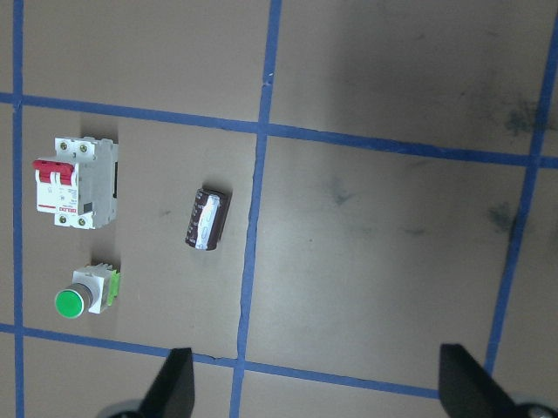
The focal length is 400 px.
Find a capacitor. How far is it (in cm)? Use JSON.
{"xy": [210, 208], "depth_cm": 35.6}
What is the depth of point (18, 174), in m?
0.397
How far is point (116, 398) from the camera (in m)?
0.432
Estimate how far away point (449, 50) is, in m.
0.347
